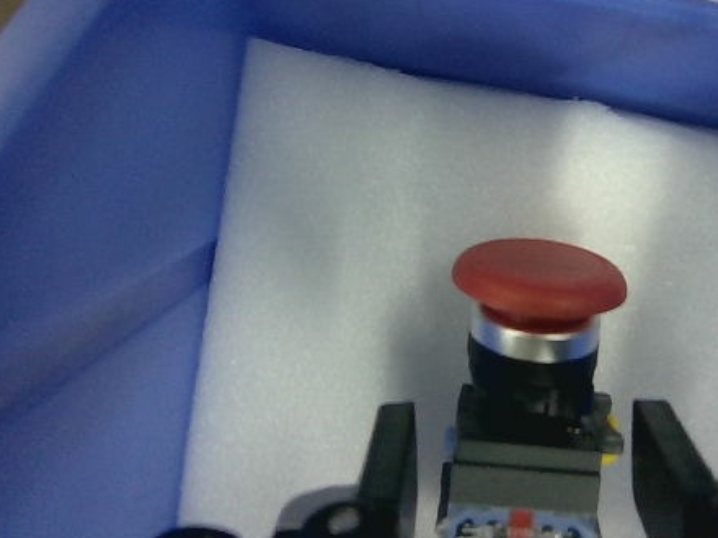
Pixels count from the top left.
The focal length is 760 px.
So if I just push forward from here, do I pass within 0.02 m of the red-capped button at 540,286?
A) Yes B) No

B) No

